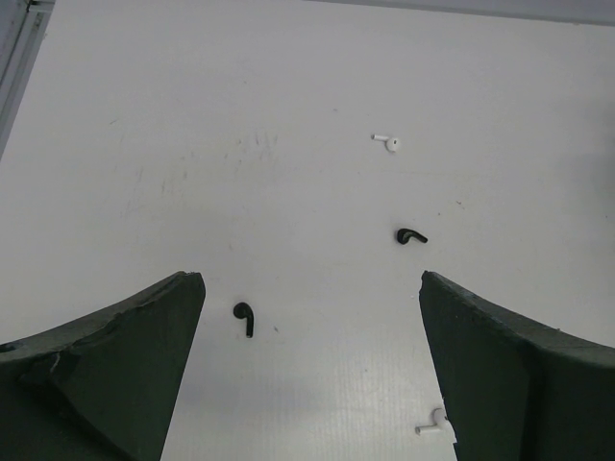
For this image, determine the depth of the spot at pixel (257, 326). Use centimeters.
35 cm.
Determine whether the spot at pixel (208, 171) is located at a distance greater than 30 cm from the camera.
Yes.
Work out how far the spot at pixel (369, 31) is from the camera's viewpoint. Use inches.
19 in.
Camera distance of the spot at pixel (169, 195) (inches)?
15 in.
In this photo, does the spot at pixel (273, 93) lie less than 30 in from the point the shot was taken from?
Yes.
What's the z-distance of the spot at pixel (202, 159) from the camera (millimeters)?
402 mm.
